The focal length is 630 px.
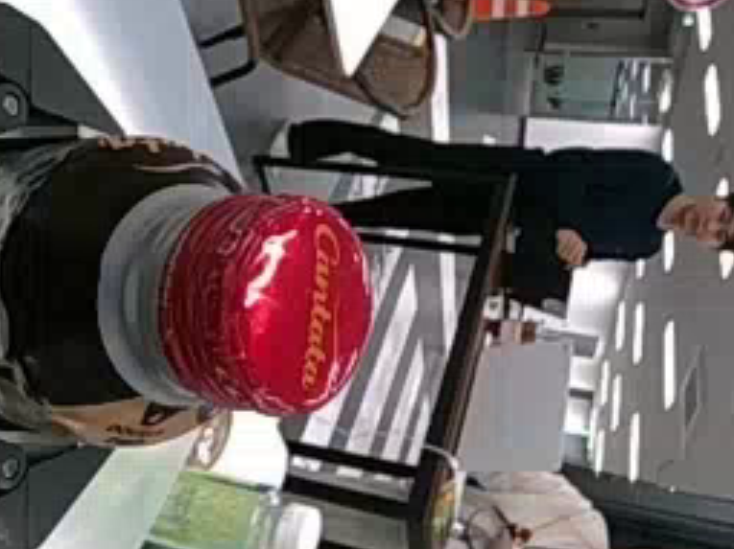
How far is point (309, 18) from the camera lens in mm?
1552

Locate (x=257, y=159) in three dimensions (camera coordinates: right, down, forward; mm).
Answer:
(-385, -407, 2225)

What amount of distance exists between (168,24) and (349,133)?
77.48 inches

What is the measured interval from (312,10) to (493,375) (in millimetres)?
1015

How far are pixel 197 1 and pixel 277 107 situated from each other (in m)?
0.613

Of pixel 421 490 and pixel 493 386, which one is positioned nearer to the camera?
pixel 421 490

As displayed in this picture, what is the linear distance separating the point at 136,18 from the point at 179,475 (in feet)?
0.985

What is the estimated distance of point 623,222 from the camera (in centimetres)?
196.3

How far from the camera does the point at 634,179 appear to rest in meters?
1.919

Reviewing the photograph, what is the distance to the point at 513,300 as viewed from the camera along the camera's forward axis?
199.6 centimetres

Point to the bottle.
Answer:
(64, 288)

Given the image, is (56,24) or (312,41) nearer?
(56,24)

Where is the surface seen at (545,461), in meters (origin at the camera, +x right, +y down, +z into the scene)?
(0.391, 0.410, 1.343)

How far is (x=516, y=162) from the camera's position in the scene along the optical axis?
6.673ft

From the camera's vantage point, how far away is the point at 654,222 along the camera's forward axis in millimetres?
1978

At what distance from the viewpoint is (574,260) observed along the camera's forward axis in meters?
1.785

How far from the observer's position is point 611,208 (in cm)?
193.8
